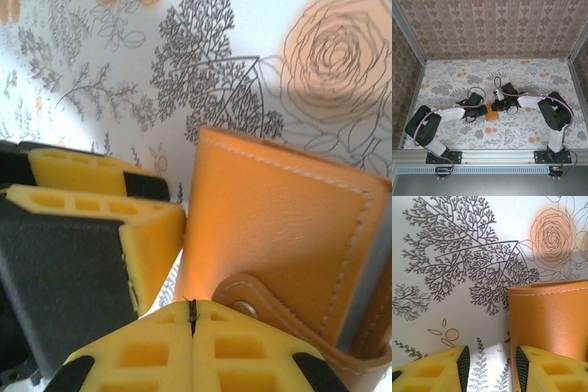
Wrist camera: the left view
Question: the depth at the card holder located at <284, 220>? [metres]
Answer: 0.080 m, roughly.

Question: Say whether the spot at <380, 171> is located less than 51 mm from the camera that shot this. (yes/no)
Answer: no

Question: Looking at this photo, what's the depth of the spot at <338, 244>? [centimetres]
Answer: Around 6.9 cm.

